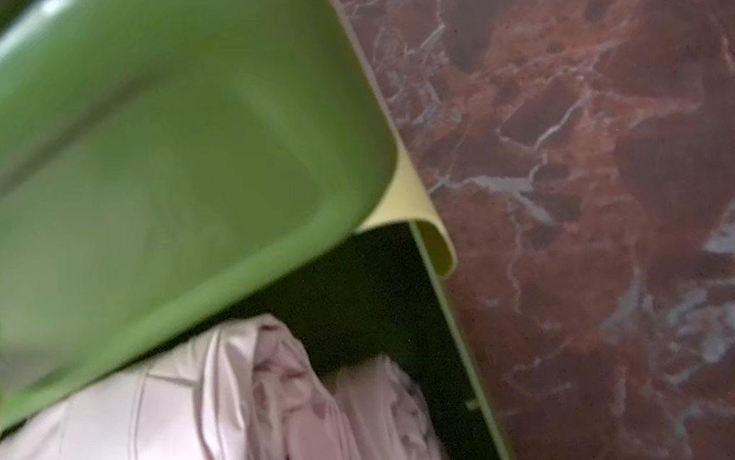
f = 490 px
Prompt: If I'm looking through this camera, how far away is point column 667, row 353? Roughly is fine. Reply in plain English.
Response: It's roughly 151 millimetres from the lens.

Prompt: If I'm looking through this camera, how far away is point column 731, row 456? Roughly is fine. Reply in plain English.
Response: It's roughly 140 millimetres from the lens.

Prompt: If I'm looking through this camera, how far away is point column 552, row 414? Roughly is fine. Reply in plain English.
Response: It's roughly 153 millimetres from the lens.

Prompt: If I'm looking through this camera, how far away is point column 396, row 81? Roughly is fine. Reply in plain English.
Response: It's roughly 208 millimetres from the lens.

Prompt: If I'm looking through this camera, how far away is point column 583, row 138? Roughly is fine. Reply in plain English.
Response: It's roughly 178 millimetres from the lens.

Prompt: If I'm looking through this camera, how far away is point column 296, row 94? Roughly is fine. Reply in plain English.
Response: It's roughly 63 millimetres from the lens.

Prompt: What's the z-distance of point column 592, row 289 from the camera? Roughly is fine. Reply in plain English.
Response: It's 162 millimetres away.

Prompt: Could you tell me how far apart point column 731, row 456 and point column 396, row 81 really are? Roughly is fine. Reply in plain English.
Response: About 152 millimetres apart.

